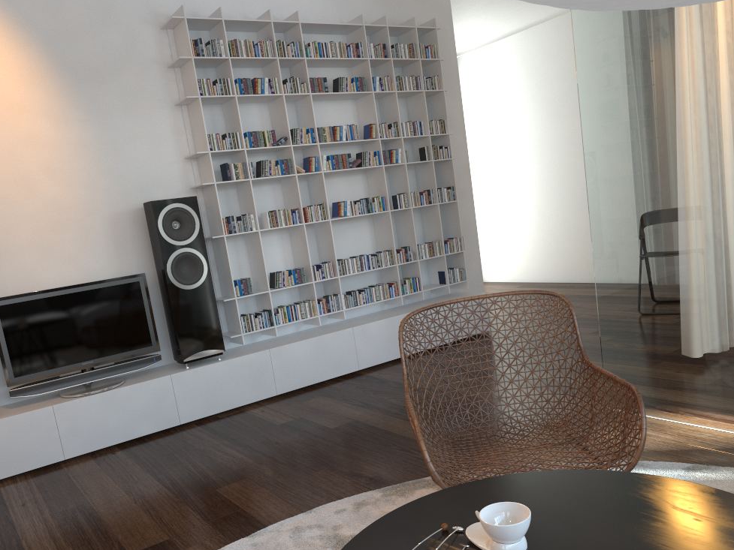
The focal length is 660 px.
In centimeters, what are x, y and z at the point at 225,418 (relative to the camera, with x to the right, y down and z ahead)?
(-85, 86, 396)

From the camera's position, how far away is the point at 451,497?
1.40m

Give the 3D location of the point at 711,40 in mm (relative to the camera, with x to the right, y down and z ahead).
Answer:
(1273, -865, 2513)

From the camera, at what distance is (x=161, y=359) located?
3.99m

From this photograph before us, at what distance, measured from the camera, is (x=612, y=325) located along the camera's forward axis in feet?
10.0

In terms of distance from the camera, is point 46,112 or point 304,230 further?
point 304,230

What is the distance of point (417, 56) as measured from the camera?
507 centimetres

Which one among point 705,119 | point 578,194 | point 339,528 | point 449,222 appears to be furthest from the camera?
point 578,194

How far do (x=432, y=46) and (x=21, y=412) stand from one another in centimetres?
376

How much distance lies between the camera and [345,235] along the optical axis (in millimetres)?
4950

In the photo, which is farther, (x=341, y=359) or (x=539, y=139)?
(x=539, y=139)

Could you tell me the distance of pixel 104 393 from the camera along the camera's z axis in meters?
3.64

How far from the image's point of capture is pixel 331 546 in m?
2.19

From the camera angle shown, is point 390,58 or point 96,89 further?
point 390,58

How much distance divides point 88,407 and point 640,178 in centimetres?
300

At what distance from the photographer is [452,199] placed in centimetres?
525

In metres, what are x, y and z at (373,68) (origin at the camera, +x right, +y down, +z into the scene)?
(0.05, -1.54, 5.10)

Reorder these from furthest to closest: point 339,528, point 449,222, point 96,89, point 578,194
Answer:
point 578,194 → point 449,222 → point 96,89 → point 339,528

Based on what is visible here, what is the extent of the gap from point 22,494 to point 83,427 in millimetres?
496

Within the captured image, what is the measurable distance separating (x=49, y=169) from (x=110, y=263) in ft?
2.02

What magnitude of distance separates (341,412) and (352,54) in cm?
251

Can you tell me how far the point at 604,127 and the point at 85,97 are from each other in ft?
9.45

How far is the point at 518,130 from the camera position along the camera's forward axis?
7605mm
